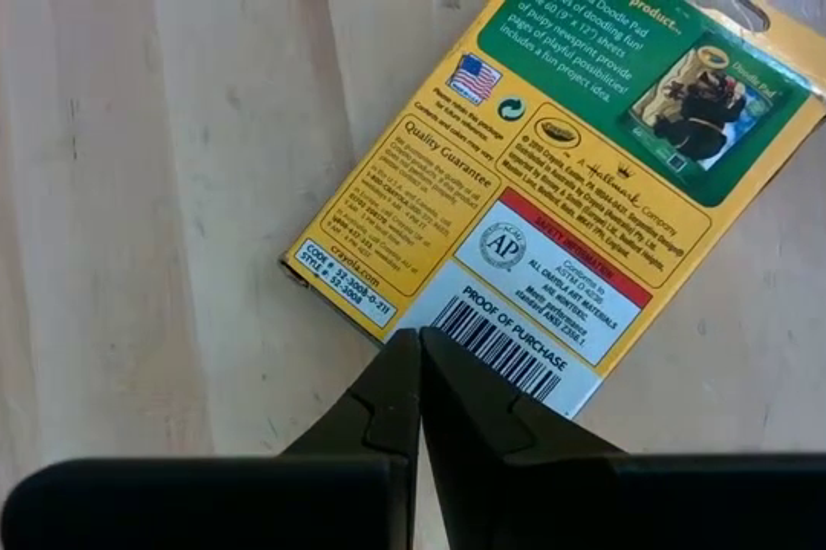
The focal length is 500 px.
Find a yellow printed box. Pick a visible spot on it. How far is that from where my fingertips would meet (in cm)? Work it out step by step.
Where the fingertips would meet: pixel (429, 356), depth ≈ 10.9 cm
Yellow printed box: pixel (606, 119), depth ≈ 10.0 cm
Forward = object depth - fingertip depth = 10.0 - 10.9 = -0.9 cm
Right of the fingertips ≈ 3.5 cm
Down from the fingertips ≈ -4.9 cm
Total distance = √(forward² + right² + down²) = √((-0.9)² + 3.5² + (-4.9)²) = 6.1 cm
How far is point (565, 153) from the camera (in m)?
0.100
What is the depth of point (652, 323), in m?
0.107
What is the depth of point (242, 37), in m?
0.118
